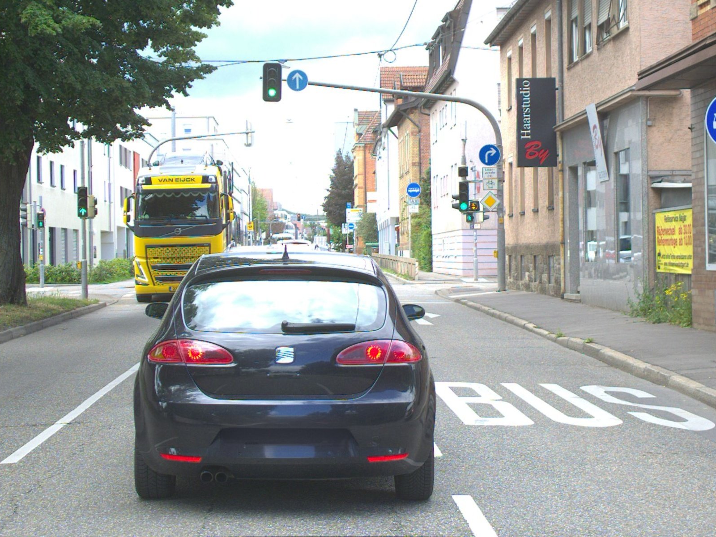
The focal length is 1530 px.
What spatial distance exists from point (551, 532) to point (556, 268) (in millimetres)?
29768

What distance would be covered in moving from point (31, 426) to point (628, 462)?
5126mm

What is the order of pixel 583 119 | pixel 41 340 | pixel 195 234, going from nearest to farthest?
1. pixel 41 340
2. pixel 583 119
3. pixel 195 234

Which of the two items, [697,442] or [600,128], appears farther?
[600,128]

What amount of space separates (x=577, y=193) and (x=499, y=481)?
24.8m

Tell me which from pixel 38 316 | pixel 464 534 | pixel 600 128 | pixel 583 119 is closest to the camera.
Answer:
pixel 464 534

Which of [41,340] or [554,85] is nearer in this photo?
[41,340]

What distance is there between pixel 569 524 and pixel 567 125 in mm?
26881

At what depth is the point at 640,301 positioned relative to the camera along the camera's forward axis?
92.2 feet

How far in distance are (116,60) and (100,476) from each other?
2279 centimetres

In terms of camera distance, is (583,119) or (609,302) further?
(583,119)

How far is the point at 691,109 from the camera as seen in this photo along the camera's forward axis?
26.7m

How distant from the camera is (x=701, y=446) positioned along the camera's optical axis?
11.9 m

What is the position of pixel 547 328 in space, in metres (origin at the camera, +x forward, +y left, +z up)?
(26.26, -3.23, -1.02)

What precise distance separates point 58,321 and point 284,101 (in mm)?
13671

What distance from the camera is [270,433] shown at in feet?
26.5

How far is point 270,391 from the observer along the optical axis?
8.15 m

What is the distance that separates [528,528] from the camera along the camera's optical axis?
27.2 feet

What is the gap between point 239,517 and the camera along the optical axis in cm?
841

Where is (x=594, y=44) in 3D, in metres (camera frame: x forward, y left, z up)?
(32.22, -4.94, 4.66)

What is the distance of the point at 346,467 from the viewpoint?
321 inches

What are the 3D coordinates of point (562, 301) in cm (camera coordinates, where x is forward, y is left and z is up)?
(3367, -448, -72)

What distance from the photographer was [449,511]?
8.78 metres
